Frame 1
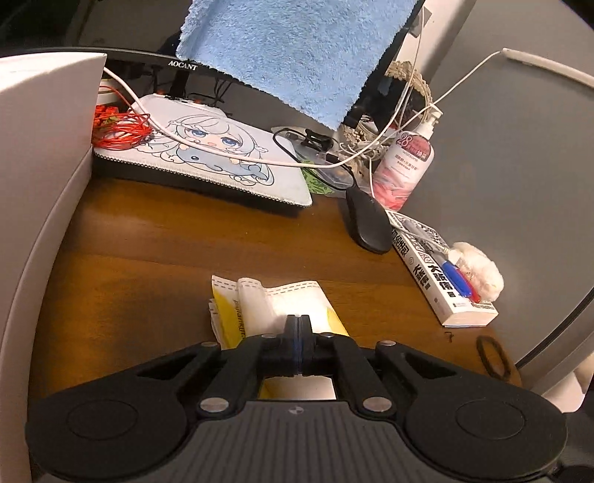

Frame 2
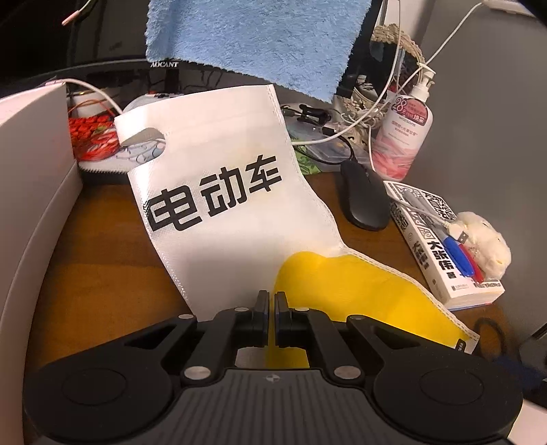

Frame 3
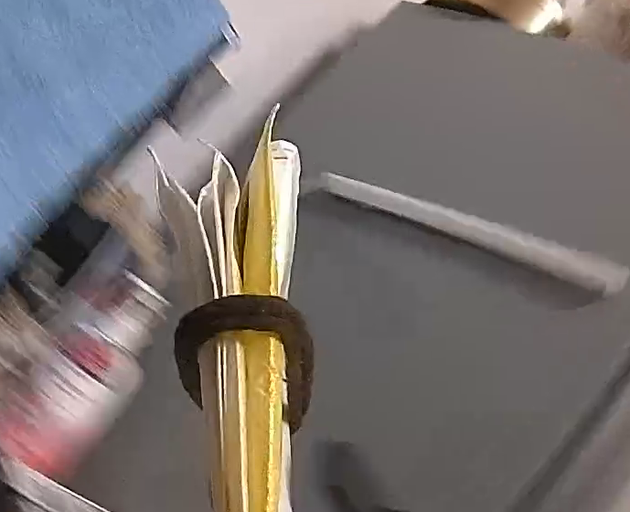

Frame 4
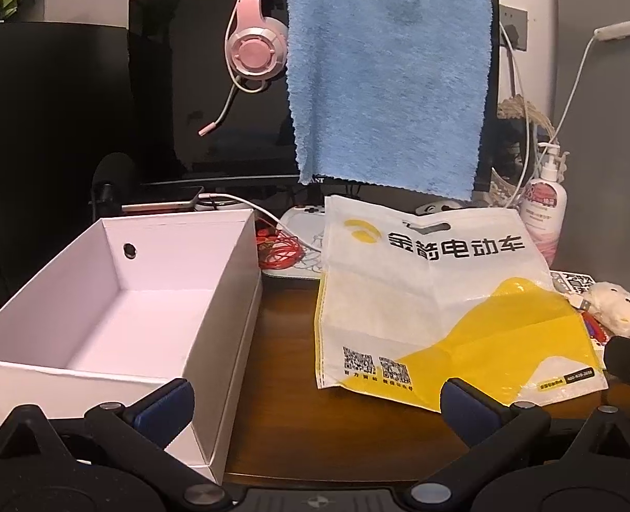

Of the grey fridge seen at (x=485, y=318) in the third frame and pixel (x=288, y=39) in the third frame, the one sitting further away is pixel (x=288, y=39) in the third frame.
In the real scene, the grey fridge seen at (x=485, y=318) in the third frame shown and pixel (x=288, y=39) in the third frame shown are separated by 490 mm, point to point.
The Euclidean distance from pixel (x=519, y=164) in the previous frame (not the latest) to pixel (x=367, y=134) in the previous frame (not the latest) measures 172 mm.
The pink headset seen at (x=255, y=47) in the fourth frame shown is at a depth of 478 mm.
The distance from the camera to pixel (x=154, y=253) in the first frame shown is 172 mm.
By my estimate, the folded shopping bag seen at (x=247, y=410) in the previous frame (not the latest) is 128 mm from the camera.
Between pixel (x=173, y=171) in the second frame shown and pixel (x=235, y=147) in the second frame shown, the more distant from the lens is pixel (x=235, y=147) in the second frame shown.
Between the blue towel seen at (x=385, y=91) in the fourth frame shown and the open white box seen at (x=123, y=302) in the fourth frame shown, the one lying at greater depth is the blue towel.
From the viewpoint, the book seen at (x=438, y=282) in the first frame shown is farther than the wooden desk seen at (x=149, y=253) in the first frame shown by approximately 108 mm.
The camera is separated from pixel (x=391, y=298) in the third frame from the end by 166 mm.
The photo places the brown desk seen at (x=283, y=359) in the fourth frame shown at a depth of 381 mm.
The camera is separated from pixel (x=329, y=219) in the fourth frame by 487 mm.
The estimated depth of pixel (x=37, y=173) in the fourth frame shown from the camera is 404 mm.
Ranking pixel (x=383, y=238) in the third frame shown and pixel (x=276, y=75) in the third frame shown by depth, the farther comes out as pixel (x=276, y=75) in the third frame shown.
